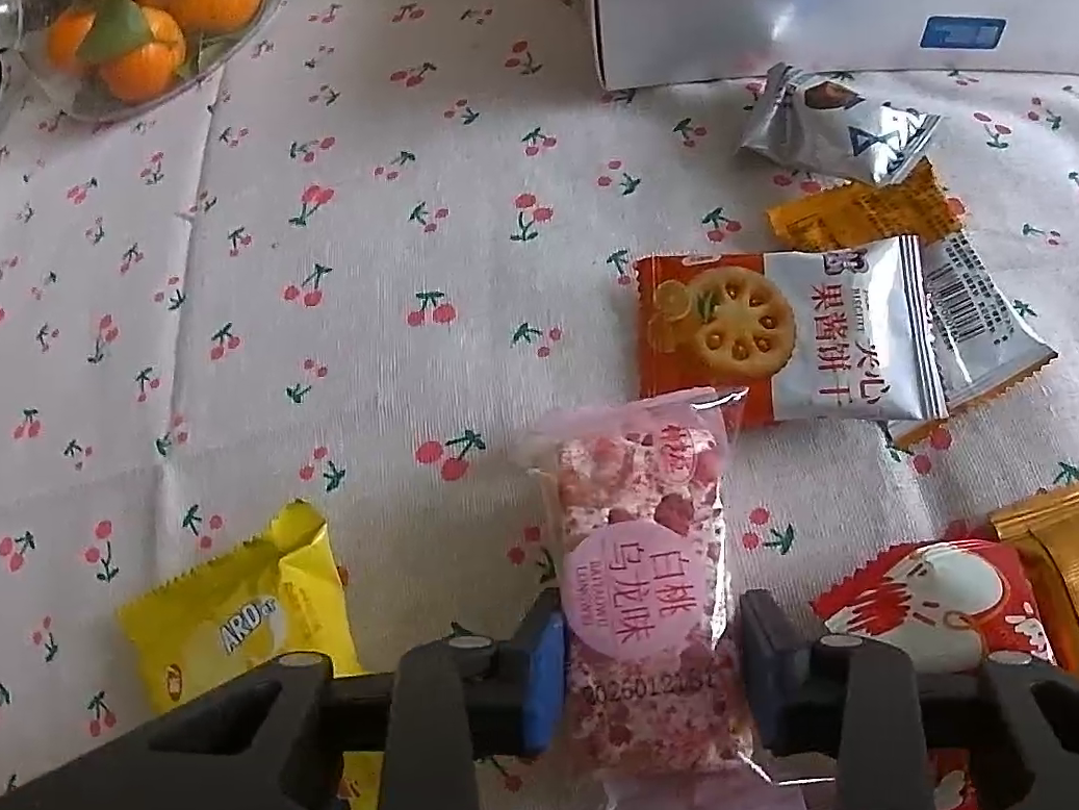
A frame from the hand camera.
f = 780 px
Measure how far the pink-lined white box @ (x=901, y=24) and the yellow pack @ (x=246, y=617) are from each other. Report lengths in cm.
Around 25.3 cm, point to point.
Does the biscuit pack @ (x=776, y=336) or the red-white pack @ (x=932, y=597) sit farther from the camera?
It would be the biscuit pack.
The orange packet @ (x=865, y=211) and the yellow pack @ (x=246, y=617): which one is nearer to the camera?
The yellow pack is nearer.
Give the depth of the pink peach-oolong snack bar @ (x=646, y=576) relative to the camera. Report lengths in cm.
Its depth is about 13.8 cm.
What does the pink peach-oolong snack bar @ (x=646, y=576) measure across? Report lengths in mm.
Maybe 30 mm.
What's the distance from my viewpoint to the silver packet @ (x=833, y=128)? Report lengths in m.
0.203 m.
